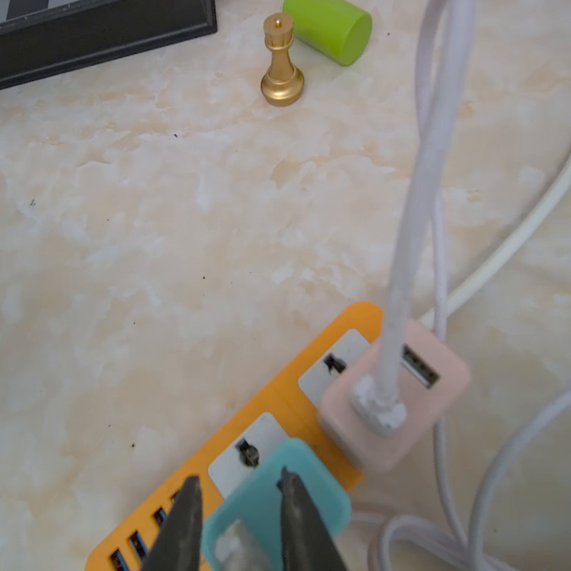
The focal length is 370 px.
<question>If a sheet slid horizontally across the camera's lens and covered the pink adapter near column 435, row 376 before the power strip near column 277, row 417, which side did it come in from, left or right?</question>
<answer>Right.</answer>
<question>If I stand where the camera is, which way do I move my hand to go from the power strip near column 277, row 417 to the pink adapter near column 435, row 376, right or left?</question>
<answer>Right.</answer>
